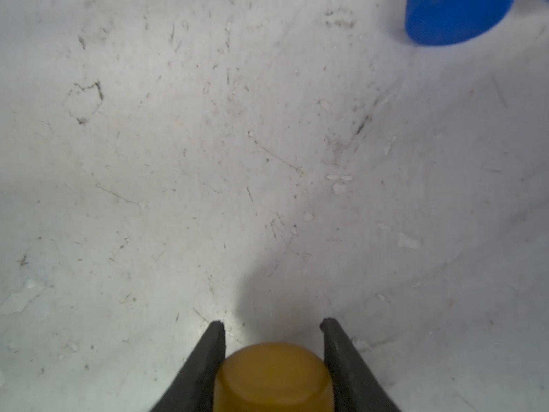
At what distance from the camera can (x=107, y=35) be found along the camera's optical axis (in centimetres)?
12.0

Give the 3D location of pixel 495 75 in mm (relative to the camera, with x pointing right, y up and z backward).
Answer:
(91, 50, -94)

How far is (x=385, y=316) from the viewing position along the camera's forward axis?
10.2cm

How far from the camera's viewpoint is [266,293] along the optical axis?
0.358ft

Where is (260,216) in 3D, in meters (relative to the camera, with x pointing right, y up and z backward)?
(-0.006, -0.004, -0.109)

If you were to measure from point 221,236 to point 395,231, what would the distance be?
78 mm

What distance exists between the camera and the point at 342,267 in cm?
10.4

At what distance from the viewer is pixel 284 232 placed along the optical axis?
10.8 cm

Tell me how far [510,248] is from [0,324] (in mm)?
257

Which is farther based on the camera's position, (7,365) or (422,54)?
(7,365)

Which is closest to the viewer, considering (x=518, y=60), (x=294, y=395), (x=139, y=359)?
(x=294, y=395)

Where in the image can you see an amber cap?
[272,375]

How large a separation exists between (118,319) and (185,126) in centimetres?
9.9

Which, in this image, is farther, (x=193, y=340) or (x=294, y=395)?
(x=193, y=340)

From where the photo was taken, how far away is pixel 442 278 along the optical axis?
98 mm

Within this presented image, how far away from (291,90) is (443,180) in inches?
2.98

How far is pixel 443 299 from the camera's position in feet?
0.32

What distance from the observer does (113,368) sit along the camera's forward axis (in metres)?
0.12
